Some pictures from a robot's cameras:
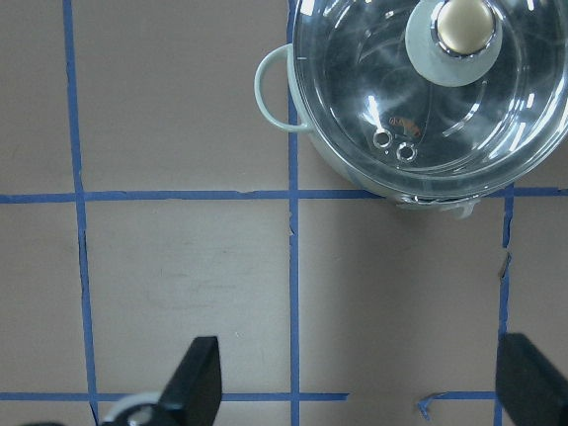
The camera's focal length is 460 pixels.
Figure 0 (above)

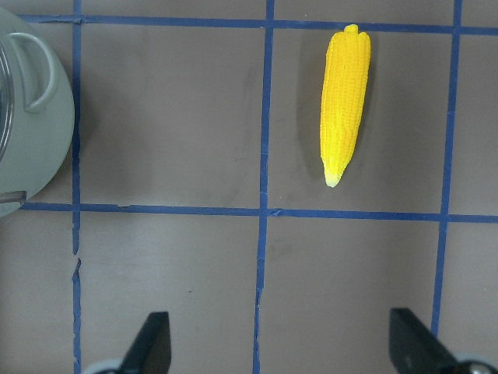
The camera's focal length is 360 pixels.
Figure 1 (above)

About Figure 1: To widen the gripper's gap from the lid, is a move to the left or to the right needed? right
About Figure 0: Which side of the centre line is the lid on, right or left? right
